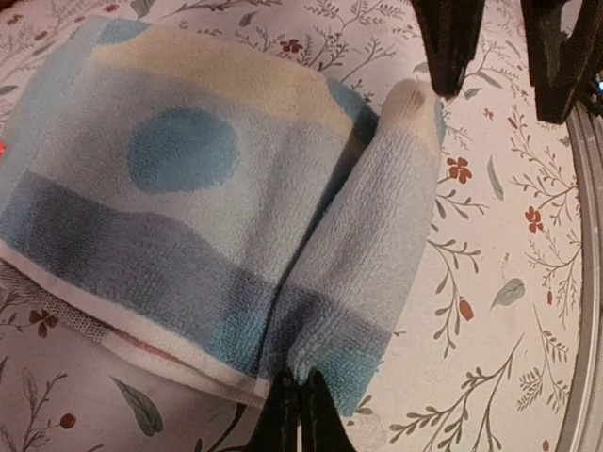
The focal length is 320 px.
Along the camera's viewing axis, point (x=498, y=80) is 0.214m out.
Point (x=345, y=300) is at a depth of 0.090m.
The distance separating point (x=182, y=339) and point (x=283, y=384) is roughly 0.034m.
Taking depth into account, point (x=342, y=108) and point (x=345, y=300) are 0.079m apart.
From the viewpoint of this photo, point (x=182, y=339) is 0.091m away.
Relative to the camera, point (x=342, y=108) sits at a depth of 0.127m.
